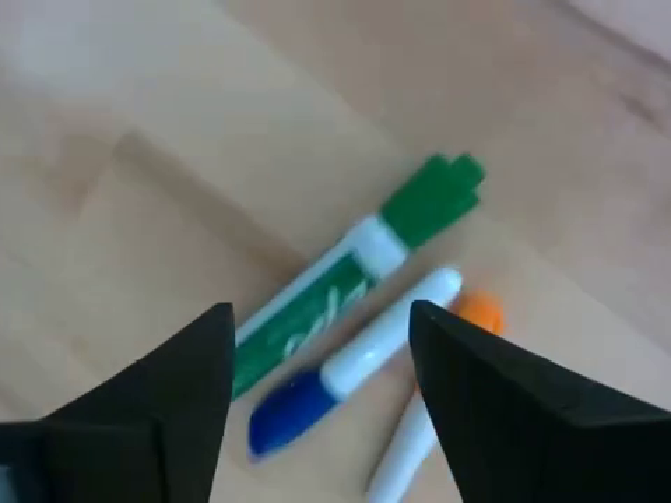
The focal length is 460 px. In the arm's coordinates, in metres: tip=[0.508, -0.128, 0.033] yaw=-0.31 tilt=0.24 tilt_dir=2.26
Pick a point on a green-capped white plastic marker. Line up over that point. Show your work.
Green-capped white plastic marker: pixel (435, 197)
Where the gripper would land: (338, 305)
Offset right in the picture ≈ 0.024 m
Offset up in the picture ≈ 0.029 m
Picture right, in the arm's axes = (cos(yaw), sin(yaw)) = (cos(-0.31), sin(-0.31)) = (0.952, -0.305)
Picture up, in the arm's axes = (-sin(yaw), cos(yaw)) = (0.305, 0.952)
Move = offset right × picture right + offset up × picture up = 0.024 × (0.952, -0.305) + 0.029 × (0.305, 0.952) = (0.032, 0.020) m
Goal = tip + move = (0.508, -0.128) + (0.032, 0.020) = (0.540, -0.108) m
Length of the move = √(0.032² + 0.020²) = 0.038 m
Lined up before moving (within 0.02 m)? 0.038 ≥ 0.02, so no
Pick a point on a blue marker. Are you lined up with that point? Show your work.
Blue marker: pixel (301, 400)
Where the gripper would land: (338, 305)
Offset right in the picture ≈ -0.011 m
Offset up in the picture ≈ -0.036 m
Picture right, in the arm's axes = (cos(yaw), sin(yaw)) = (cos(-0.31), sin(-0.31)) = (0.952, -0.305)
Picture up, in the arm's axes = (-sin(yaw), cos(yaw)) = (0.305, 0.952)
Move = offset right × picture right + offset up × picture up = -0.011 × (0.952, -0.305) + (-0.036) × (0.305, 0.952) = (-0.021, -0.031) m
Goal = tip + move = (0.508, -0.128) + (-0.021, -0.031) = (0.487, -0.159) m
Length of the move = √((-0.021)² + (-0.031)²) = 0.037 m
Lined up (within 0.02 m)? 0.037 ≥ 0.02, so no
